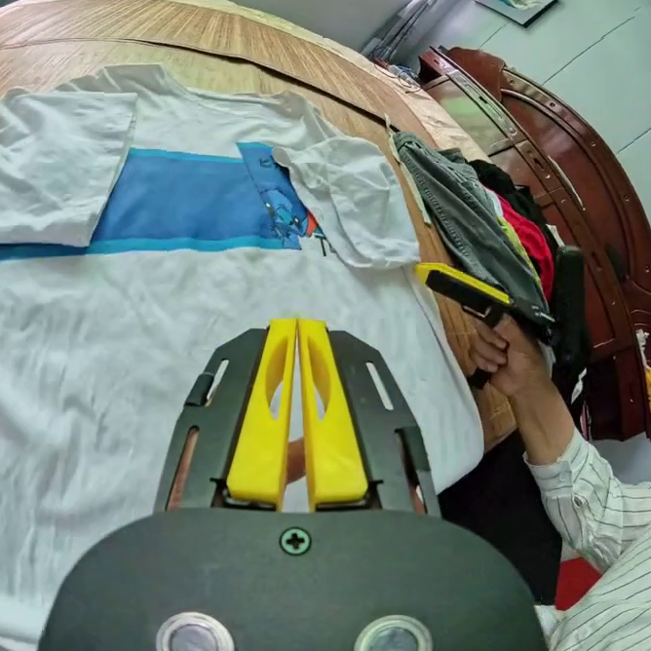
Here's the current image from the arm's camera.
[request] How far is the spot at (304, 262) from where the picture was taken? (Unit: mm)
[reply] 398mm
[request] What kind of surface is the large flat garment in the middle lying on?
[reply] A woven mat, probably on a bed
[request] From this vantage point, how far off is the spot at (387, 272)? (Unit: mm)
[reply] 468mm
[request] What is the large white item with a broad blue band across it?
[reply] A T-shirt
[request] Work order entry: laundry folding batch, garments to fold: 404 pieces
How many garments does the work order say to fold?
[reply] 404 pieces
[request] Please tell me the depth of the white t-shirt located at (146, 339) as seen from the camera. (Unit: mm)
[reply] 259mm
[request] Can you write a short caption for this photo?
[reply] A person uses hand-held grippers with yellow tips over laid-out clothing.
